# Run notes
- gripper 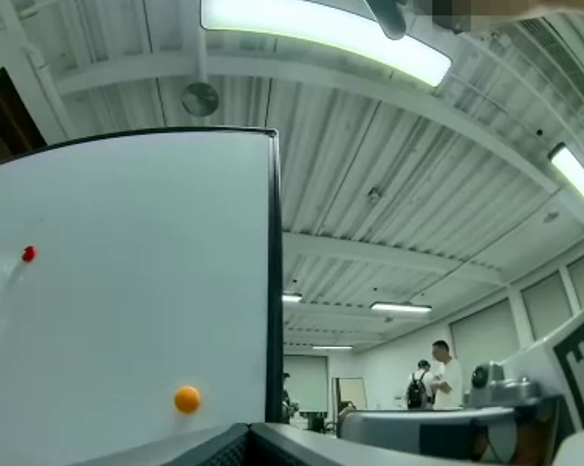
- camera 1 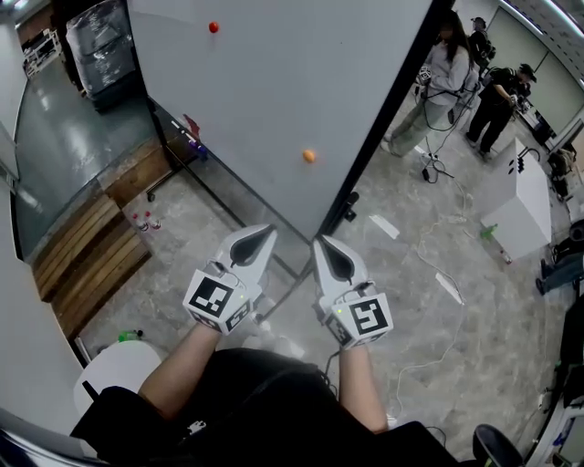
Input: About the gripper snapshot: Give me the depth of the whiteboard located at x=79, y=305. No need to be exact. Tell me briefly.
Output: Somewhere near 9 inches.
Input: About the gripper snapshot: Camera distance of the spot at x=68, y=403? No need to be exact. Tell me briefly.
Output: 6 inches.
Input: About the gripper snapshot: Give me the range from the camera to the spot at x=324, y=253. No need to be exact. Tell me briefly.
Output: 103 inches, roughly.
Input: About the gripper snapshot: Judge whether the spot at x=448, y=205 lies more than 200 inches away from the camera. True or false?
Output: False
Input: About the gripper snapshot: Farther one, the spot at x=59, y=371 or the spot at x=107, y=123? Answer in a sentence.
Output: I think the spot at x=107, y=123.
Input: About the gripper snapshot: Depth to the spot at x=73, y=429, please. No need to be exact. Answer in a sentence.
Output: Its depth is about 5 inches.
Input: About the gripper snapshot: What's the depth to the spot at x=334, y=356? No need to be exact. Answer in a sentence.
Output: The spot at x=334, y=356 sits about 169 inches away.
